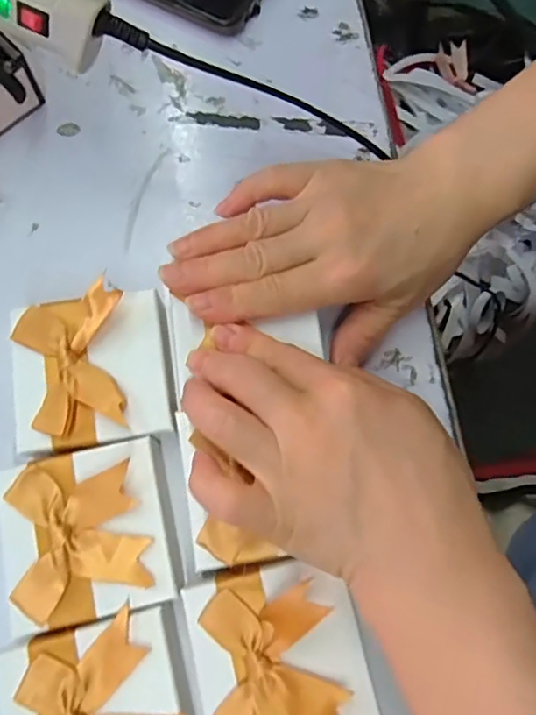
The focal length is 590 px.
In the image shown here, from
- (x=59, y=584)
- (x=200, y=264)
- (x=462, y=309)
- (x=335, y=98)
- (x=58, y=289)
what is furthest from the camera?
(x=462, y=309)

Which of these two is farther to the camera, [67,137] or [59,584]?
[67,137]

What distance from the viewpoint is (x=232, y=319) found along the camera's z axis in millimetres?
271

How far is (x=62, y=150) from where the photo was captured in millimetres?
327

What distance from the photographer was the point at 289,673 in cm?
23.8

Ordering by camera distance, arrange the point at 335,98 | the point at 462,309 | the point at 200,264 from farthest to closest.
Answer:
the point at 462,309, the point at 335,98, the point at 200,264

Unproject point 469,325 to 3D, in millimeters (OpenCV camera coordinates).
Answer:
(205, -33, 596)

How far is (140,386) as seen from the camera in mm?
269

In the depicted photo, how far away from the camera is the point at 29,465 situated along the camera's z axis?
0.838 feet

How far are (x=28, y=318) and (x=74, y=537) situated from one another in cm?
10.1

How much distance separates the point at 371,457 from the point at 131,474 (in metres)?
0.108

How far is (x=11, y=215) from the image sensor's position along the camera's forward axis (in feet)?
1.036

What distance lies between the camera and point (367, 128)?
1.109ft

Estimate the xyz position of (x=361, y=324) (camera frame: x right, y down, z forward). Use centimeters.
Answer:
(4.5, -1.6, 28.4)

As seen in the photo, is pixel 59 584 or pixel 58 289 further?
pixel 58 289

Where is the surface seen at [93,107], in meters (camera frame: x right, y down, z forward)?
(-0.100, -0.144, 0.334)

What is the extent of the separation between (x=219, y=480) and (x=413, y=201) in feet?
0.500

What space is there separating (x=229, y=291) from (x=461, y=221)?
114 mm

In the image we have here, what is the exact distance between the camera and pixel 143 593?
9.73 inches

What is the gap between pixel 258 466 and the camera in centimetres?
22.2

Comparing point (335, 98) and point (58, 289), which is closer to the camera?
point (58, 289)

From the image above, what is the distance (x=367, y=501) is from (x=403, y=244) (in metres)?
0.120

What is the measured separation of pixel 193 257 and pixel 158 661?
0.176 m
